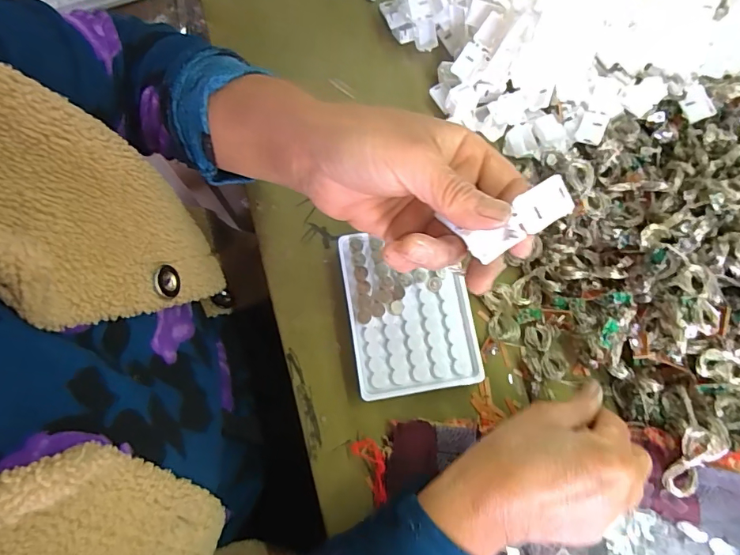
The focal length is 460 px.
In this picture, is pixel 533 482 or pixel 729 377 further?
pixel 729 377

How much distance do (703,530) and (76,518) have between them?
0.387 meters

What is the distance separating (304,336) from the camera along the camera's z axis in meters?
0.376

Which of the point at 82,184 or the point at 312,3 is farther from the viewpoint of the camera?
the point at 312,3

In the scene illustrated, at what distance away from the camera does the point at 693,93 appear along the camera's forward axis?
1.236 feet

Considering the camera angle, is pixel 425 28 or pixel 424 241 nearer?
pixel 424 241

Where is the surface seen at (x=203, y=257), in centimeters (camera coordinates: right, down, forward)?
(-13.6, -1.6, 37.6)

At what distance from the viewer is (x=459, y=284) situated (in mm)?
362

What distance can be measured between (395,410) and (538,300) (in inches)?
5.82

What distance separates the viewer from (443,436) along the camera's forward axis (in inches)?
13.54

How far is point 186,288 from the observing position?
34.4 centimetres

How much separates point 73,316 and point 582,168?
0.366 m

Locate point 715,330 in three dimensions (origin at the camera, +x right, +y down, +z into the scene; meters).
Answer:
(0.231, 0.035, 0.308)

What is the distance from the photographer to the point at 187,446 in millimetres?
307

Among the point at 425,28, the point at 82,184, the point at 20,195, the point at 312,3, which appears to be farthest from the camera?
the point at 312,3

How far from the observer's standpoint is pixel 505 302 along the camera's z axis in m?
0.371

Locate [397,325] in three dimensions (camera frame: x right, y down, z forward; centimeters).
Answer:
(2.1, 3.7, 35.8)

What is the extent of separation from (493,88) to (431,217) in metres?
0.211

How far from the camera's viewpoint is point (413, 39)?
0.426 metres

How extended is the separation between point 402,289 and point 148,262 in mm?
183

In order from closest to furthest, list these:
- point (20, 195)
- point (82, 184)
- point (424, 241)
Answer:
point (424, 241) < point (20, 195) < point (82, 184)

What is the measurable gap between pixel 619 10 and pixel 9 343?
0.484 meters

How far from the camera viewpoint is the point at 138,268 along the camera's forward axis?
0.304m
